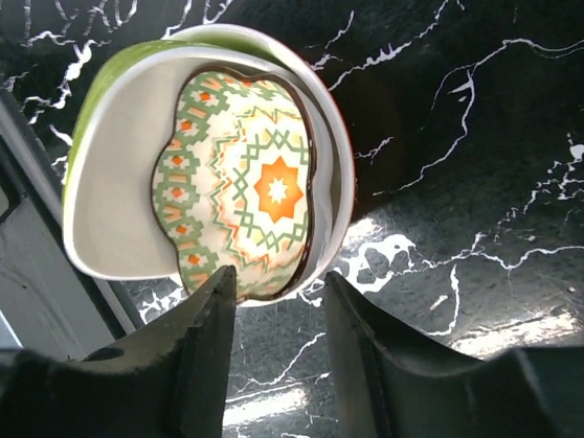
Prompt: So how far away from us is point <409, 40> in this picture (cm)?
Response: 17.9 cm

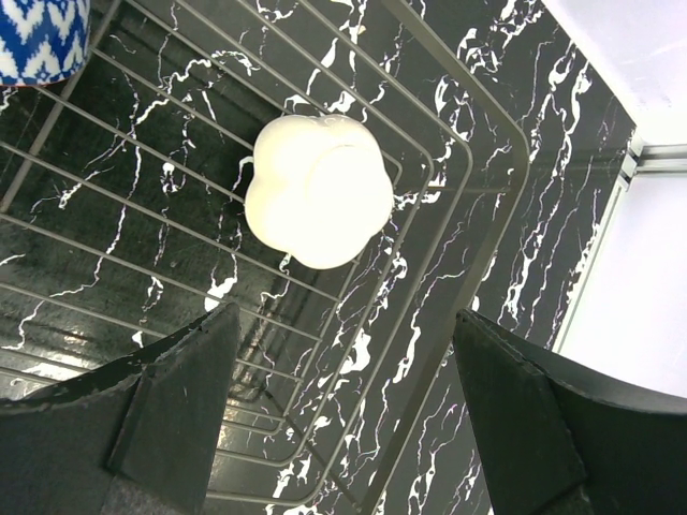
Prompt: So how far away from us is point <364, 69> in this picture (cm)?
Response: 30.1 cm

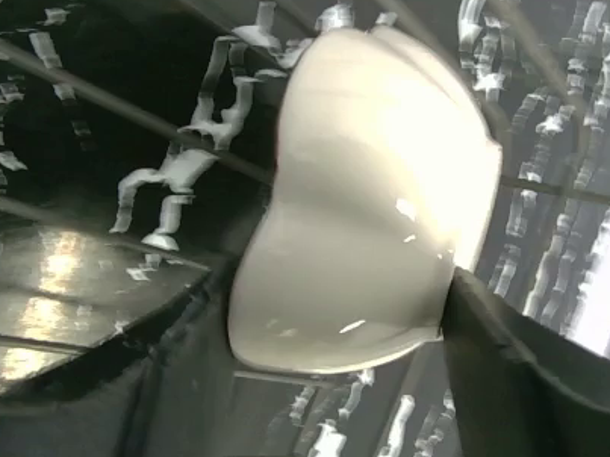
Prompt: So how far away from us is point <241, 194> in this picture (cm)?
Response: 20.3 cm

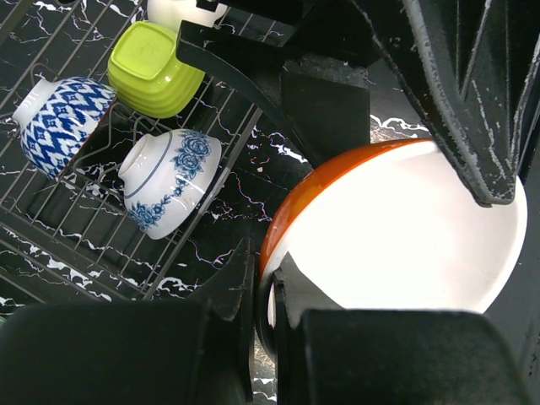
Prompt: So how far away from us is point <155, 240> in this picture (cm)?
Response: 38.1 cm

